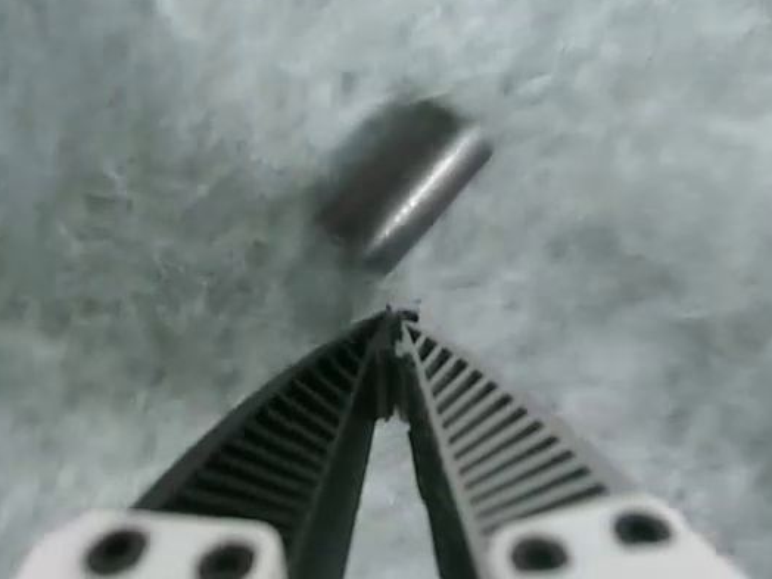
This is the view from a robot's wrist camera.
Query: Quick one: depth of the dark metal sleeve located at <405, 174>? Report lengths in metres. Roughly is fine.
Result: 0.13 metres
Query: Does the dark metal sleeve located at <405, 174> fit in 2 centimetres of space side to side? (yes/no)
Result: no
